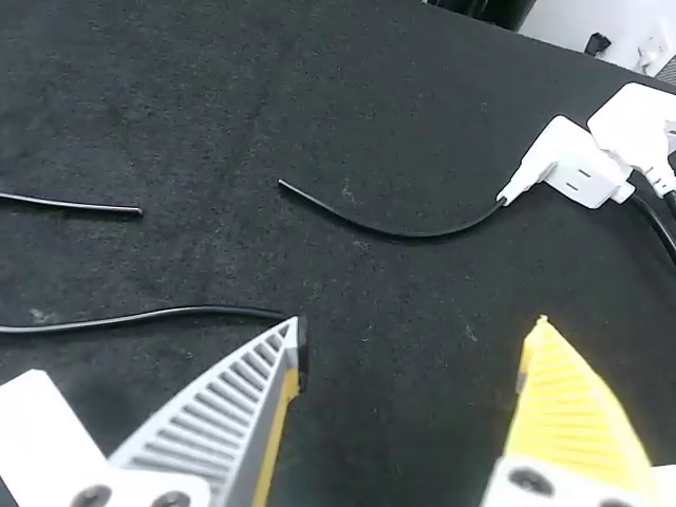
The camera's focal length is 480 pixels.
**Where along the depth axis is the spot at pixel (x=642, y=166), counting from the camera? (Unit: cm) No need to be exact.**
24

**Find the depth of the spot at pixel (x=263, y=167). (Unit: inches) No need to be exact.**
9

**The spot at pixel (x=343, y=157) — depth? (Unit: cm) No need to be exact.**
25

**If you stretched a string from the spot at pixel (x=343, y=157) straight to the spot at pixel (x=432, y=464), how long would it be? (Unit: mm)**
151

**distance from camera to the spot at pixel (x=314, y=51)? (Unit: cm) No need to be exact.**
30

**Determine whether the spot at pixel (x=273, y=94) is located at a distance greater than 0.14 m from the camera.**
yes

